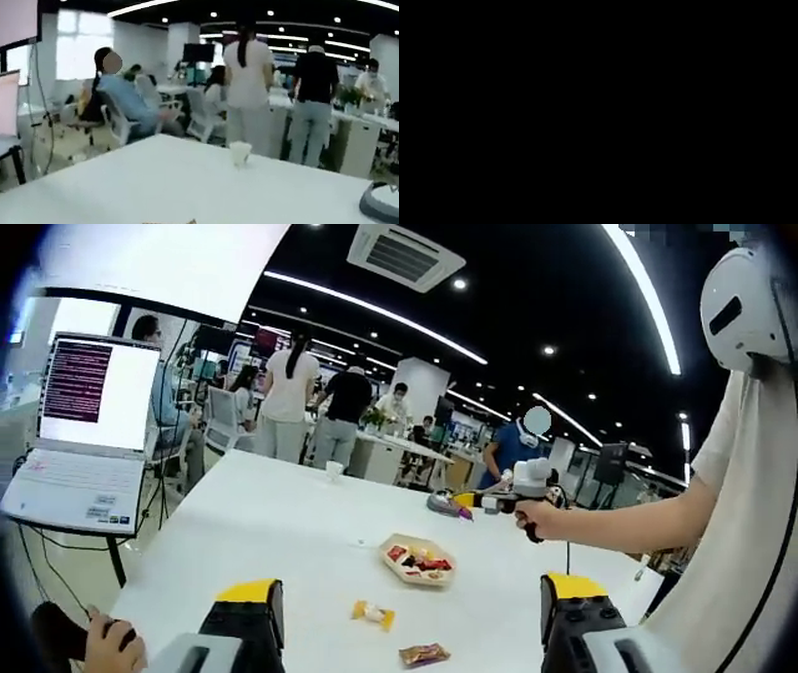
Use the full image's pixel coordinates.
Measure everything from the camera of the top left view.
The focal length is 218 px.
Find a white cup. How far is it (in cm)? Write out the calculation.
Position in the image: (240, 153)
Edge pixels: (240, 141), (240, 167)
Apparent size = 167 - 141 = 26 px
Actual size ~ 8.7 cm
Distance = focal length * actual size / apparent size = 218 * 8.7 / 26 = 72.9 cm
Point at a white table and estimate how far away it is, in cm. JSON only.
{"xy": [287, 220], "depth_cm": 43.9}
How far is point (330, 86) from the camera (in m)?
1.62
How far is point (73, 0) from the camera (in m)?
3.98
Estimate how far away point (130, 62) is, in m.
5.45
